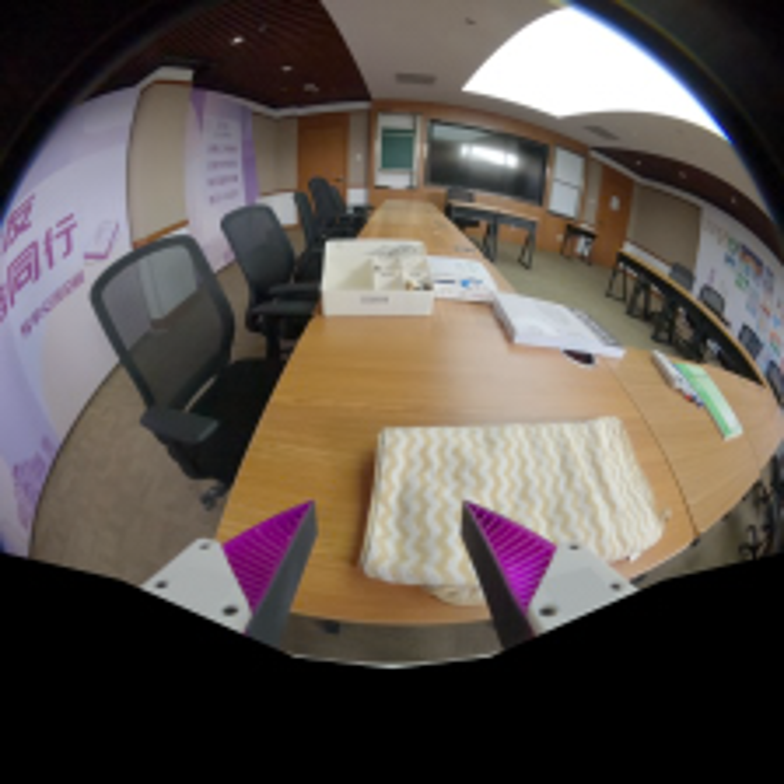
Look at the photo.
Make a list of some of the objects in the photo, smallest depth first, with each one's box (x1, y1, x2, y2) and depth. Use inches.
1. yellow white striped towel: [360, 416, 665, 606], 10.5 in
2. white thick book: [494, 294, 623, 357], 22.1 in
3. white storage box: [322, 238, 434, 315], 24.4 in
4. black mesh office chair: [91, 234, 280, 508], 25.3 in
5. white thick book: [427, 256, 497, 301], 29.3 in
6. black mesh office chair: [220, 203, 318, 360], 35.6 in
7. black mesh office chair: [294, 192, 346, 284], 67.2 in
8. black mesh office chair: [308, 178, 364, 238], 87.2 in
9. black mesh office chair: [329, 182, 374, 220], 98.2 in
10. large black display screen: [427, 122, 550, 203], 160.0 in

